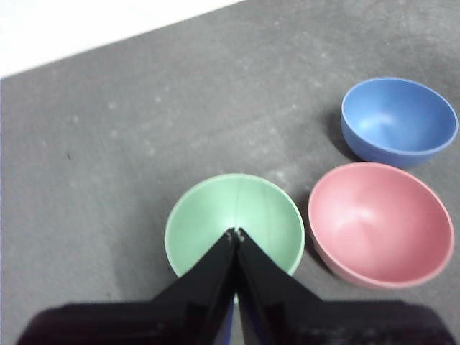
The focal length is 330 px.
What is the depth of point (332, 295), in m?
0.382
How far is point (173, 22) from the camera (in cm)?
75.8
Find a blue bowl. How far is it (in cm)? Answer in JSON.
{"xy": [398, 121], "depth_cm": 49.4}
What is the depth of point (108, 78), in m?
0.644
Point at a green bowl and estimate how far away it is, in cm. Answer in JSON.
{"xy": [232, 200], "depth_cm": 41.5}
